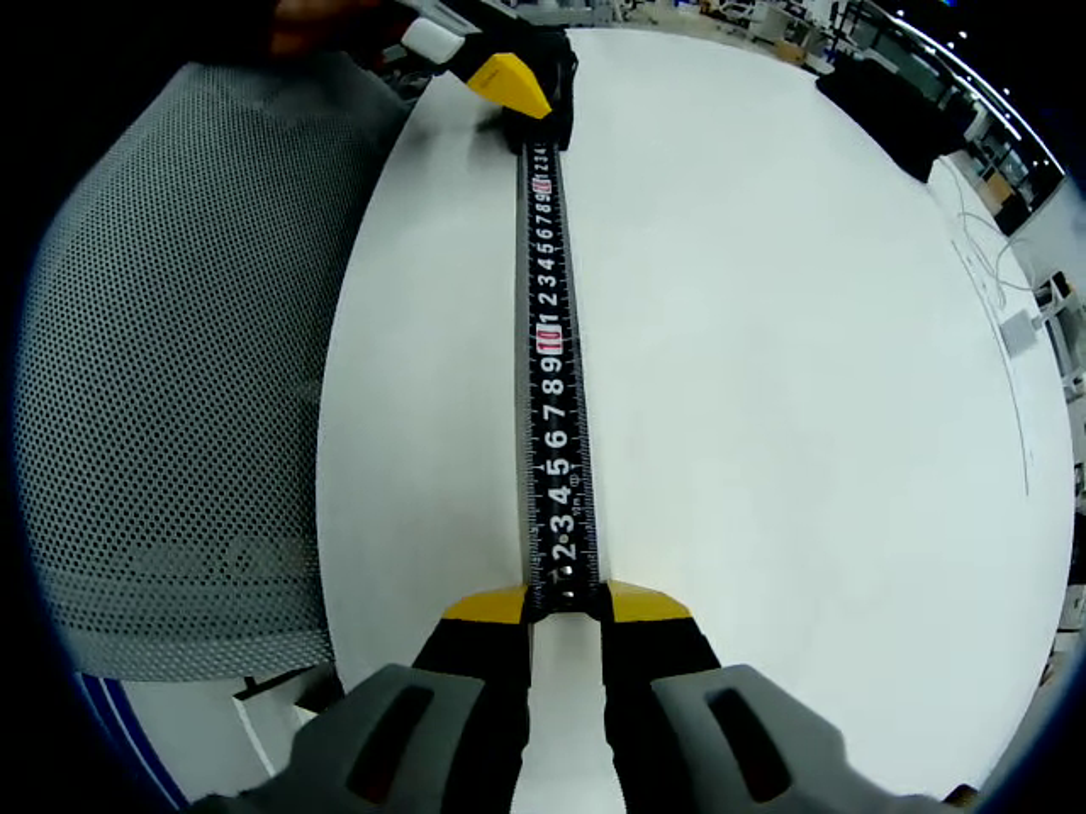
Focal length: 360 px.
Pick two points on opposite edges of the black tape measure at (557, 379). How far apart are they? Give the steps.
True span ≈ 2.3 cm
Opposite edges: (521, 381), (582, 378)
Span in pixels = √((582 - 521)² + (381 - 378)²) = 61 px
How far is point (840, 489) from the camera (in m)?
0.127
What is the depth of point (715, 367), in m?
0.145
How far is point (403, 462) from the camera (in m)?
0.141
